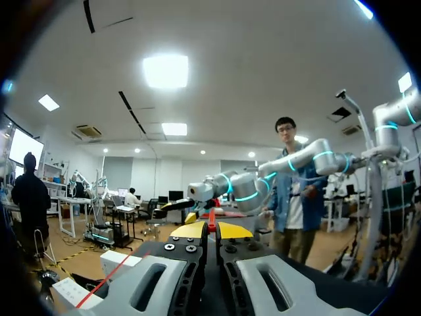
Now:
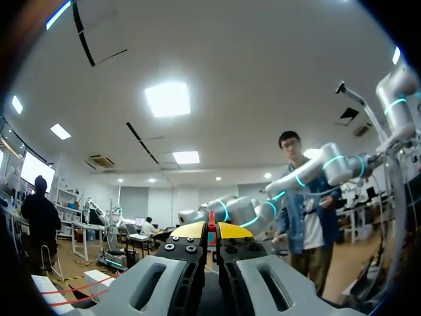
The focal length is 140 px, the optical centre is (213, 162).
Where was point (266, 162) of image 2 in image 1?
[252, 142]
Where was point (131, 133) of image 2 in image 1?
[123, 102]
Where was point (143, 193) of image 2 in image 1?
[127, 163]
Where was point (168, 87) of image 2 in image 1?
[168, 59]
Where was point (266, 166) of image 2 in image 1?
[251, 145]
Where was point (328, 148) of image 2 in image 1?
[320, 143]
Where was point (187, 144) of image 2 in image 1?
[178, 117]
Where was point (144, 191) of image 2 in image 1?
[128, 161]
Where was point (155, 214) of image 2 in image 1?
[138, 185]
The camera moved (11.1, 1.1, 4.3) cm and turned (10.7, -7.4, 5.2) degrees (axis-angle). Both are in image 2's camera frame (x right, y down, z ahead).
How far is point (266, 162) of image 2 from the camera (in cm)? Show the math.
Same point in image 1: (252, 142)
Lens distortion: small
Without the rotation = (252, 142) rotated by (-10.7, 7.4, -5.2) degrees = (271, 164)
Disparity in x = 271 - 266 = 5 px, too small to triangulate
Estimated depth ~ 408.9 cm
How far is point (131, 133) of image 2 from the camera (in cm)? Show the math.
Same point in image 1: (123, 102)
Lens distortion: too large to triangulate
Estimated depth ~ 234.9 cm
